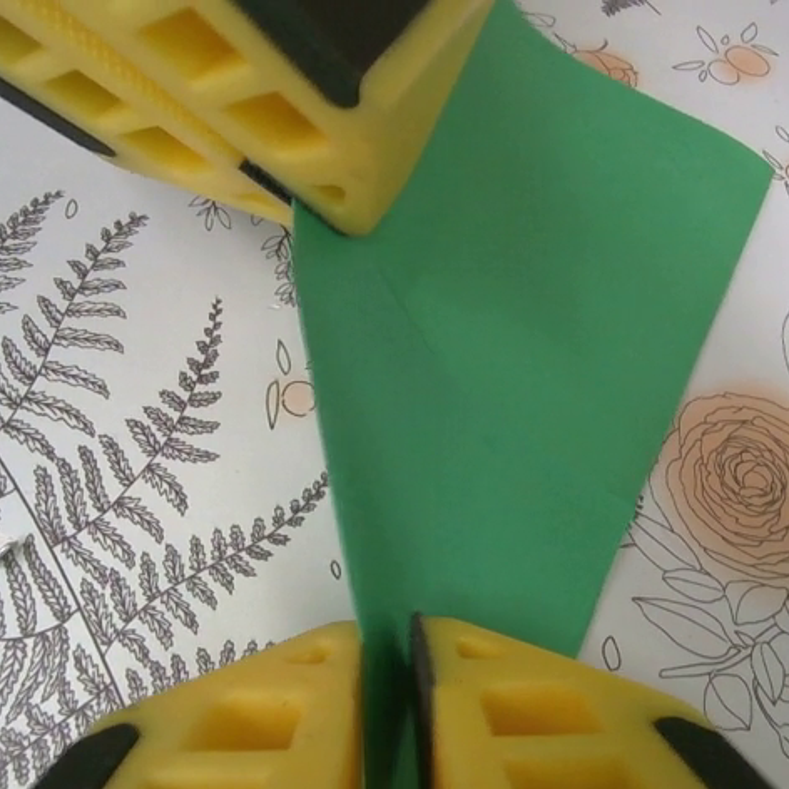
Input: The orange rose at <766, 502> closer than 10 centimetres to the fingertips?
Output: Yes.
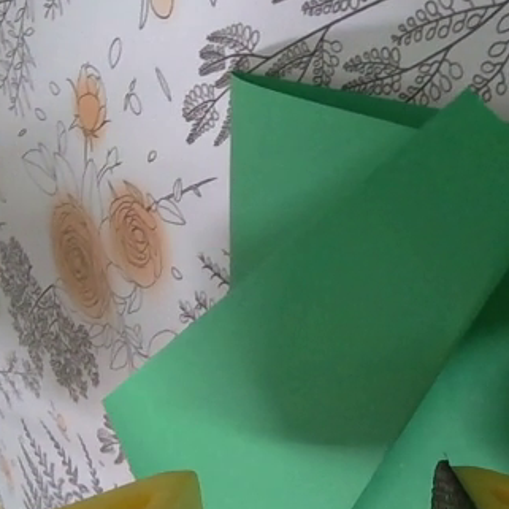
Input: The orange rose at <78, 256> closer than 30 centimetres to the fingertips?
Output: Yes.
